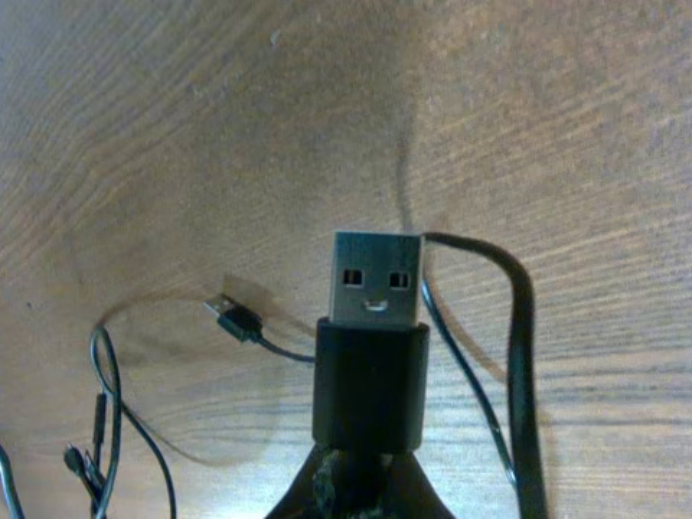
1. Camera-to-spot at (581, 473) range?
170 mm
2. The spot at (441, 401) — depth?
191 mm
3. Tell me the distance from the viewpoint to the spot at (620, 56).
113 mm
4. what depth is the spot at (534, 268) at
147 mm
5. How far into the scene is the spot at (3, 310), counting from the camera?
409 mm
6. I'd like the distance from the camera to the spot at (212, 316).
251 mm
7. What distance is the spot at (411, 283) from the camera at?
81 mm
